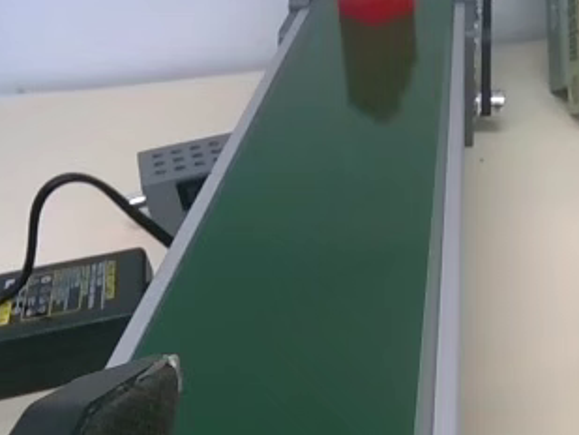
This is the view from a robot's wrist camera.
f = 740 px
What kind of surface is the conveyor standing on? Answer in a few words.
A pale cream or beige tabletop
The spot at (x=40, y=387) and the spot at (x=555, y=139): how much farther off is the second one in cm?
approximately 11.1 cm
Is the long dark green conveyor belt at (x=321, y=345) or the spot at (x=147, y=192) the nearer one?
the long dark green conveyor belt at (x=321, y=345)
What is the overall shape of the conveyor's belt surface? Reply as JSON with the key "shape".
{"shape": "long flat rectangle"}
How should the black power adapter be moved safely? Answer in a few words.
Hold its body, don't pull the cable
Has the spot at (x=561, y=57) got more than 80 cm of space between it and the camera? (Y/N)
N
